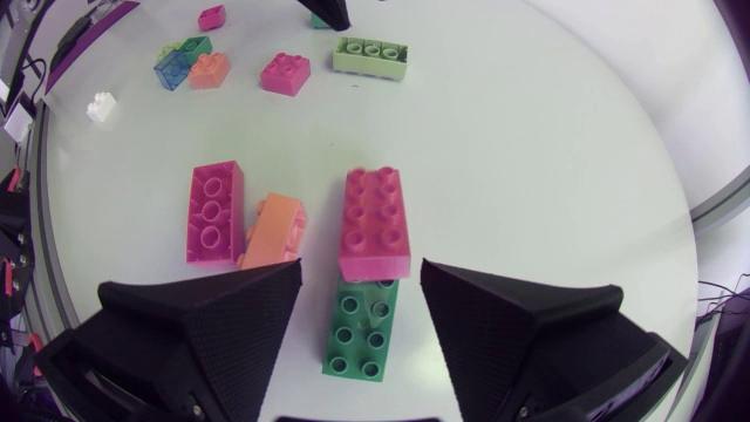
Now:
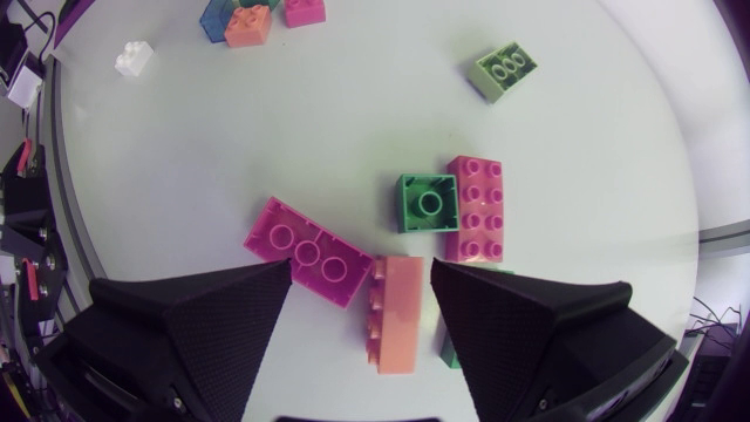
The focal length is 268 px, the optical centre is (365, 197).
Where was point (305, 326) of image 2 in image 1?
hidden
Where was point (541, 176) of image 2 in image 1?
[443, 171]
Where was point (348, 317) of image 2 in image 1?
hidden
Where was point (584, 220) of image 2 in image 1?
[513, 213]
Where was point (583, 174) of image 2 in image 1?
[505, 164]
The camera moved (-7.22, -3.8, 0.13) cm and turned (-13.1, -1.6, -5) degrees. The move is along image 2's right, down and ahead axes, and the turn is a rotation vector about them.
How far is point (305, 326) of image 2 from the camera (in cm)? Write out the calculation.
Same point in image 1: hidden, so can't triangulate
Estimated depth: about 14.4 cm
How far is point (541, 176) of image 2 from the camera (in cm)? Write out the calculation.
Same point in image 1: (443, 171)
Lens distortion: too large to triangulate
Estimated depth: about 17.4 cm
